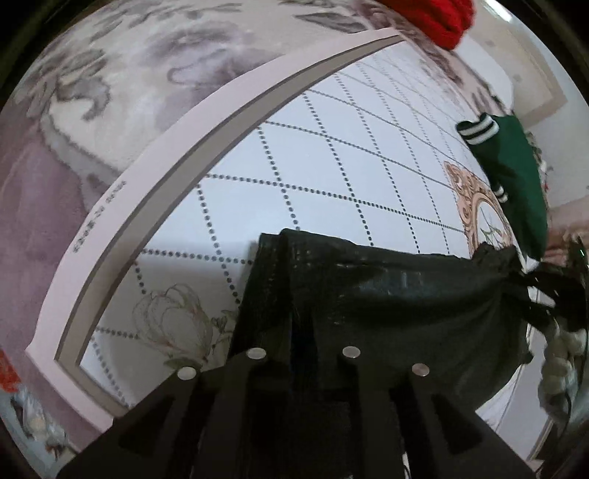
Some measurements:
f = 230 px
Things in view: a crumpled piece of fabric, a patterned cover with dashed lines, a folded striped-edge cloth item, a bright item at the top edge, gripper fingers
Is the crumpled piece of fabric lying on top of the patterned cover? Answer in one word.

Yes

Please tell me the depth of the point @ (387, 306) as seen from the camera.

About 16.2 cm

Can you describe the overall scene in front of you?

A dark, crumpled piece of fabric lies on a pale patterned cover with dashed lines and floral designs. Your dark gripper fingers reach in from the bottom, and another gripper is at the right near the fabric's far end. A dark green item with white stripes lies on the cover toward the upper right.

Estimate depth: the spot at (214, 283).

About 14.1 cm

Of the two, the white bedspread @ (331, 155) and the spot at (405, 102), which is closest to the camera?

The white bedspread @ (331, 155)

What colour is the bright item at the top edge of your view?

The bright item at the top edge is red.

